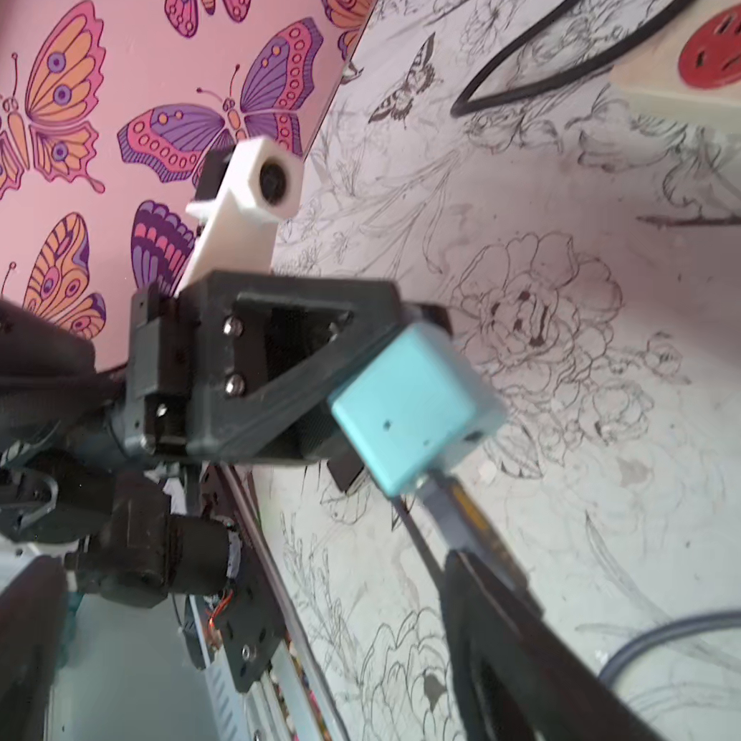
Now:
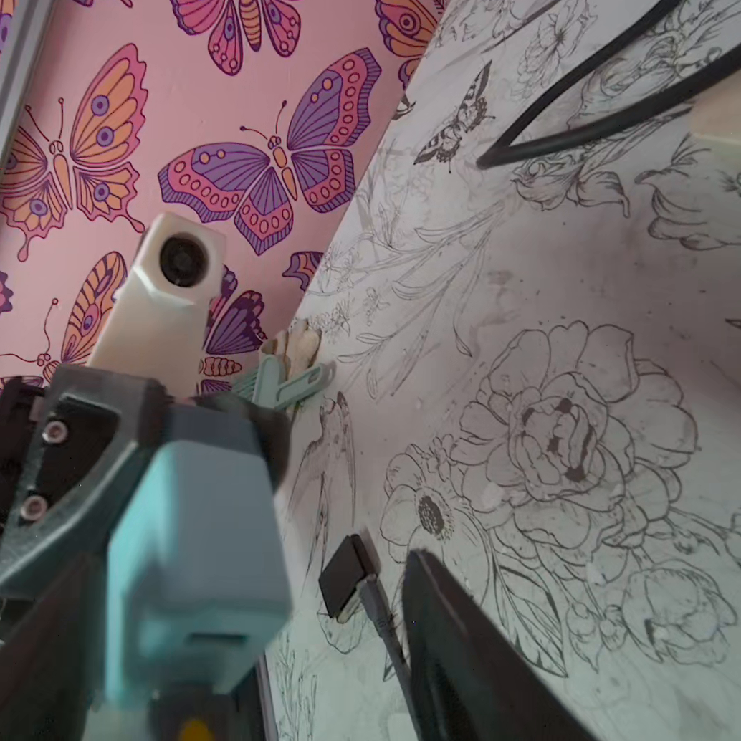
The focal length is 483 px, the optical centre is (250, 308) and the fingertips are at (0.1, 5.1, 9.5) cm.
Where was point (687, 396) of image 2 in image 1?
[613, 272]
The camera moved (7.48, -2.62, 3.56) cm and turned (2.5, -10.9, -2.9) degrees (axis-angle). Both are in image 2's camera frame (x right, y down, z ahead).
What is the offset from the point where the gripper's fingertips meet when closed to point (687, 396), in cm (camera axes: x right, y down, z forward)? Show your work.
In image 1: (613, 272)
Lens distortion: small
Without the rotation = (613, 272) rotated by (-2.5, 10.9, 2.9) degrees = (783, 313)
Disparity in x = 783 - 687 = 96 px
Pixels from centre = 783 - 250 = 533 px
Depth = (focal length * move right - pixels from centre * move ahead) / disparity = (483 * 7.48 - 533 * 3.56) / 96 = (3612.84 - 1897.48) / 96 = 1715.36 / 96 = 17.9 cm
Right of the camera ≈ 16.3 cm
Down from the camera ≈ 3.0 cm
From the fingertips = (right, down, depth) - fingertips = (16.3, 3.0, 17.9) - (0.1, 5.1, 9.5) = (16.2, -2.1, 8.4) cm
Would closing now pinch that exact spot? no
